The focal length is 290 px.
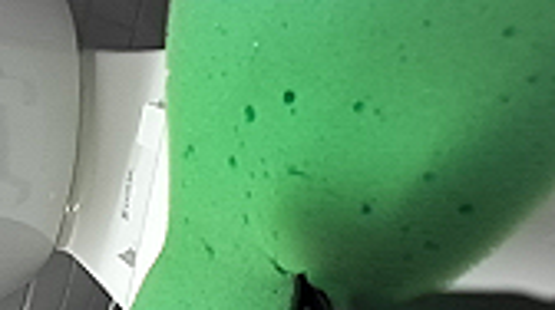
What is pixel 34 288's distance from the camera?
0.562 metres
